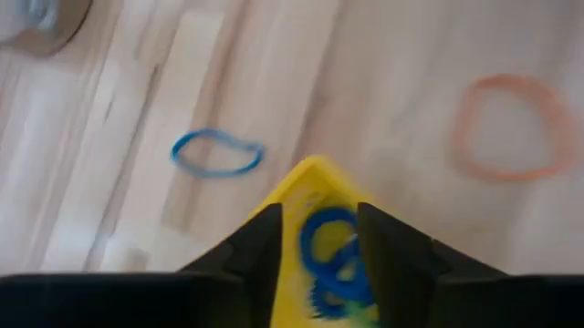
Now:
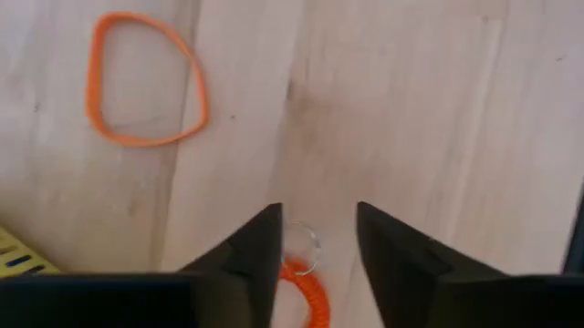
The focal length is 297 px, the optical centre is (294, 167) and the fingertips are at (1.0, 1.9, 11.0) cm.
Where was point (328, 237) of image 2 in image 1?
out of view
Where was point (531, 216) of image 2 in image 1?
out of view
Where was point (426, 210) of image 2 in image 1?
out of view
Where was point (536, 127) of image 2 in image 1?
out of view
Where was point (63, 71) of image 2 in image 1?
[435, 117]
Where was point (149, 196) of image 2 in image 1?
[497, 220]
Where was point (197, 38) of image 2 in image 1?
[564, 95]
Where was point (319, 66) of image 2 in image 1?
out of view
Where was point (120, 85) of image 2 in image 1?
[482, 129]
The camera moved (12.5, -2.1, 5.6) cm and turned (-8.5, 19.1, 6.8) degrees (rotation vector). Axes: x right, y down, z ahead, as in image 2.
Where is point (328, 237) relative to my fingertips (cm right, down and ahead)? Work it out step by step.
Same point in image 1: out of view, so can't triangulate
Depth by eye ≈ 14.2 cm
Right of the camera = (x − centre x) × depth / focal length = (328 − 294) × 14.2 / 297 = 1.6 cm
Down from the camera = (y − centre y) × depth / focal length = (237 − 167) × 14.2 / 297 = 3.3 cm
From the fingertips = (right, down, depth) − fingertips = (1.6, 3.3, 14.2) − (1.0, 1.9, 11.0) = (0.6, 1.4, 3.2) cm
Between the fingers? no
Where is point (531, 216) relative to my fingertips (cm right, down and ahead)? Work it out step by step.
Same point in image 1: out of view, so can't triangulate
Depth by eye ≈ 14.2 cm
Right of the camera ≈ 11.5 cm
Down from the camera ≈ 2.4 cm
From the fingertips = (right, down, depth) − fingertips = (11.5, 2.4, 14.2) − (1.0, 1.9, 11.0) = (10.5, 0.5, 3.2) cm
Between the fingers? no
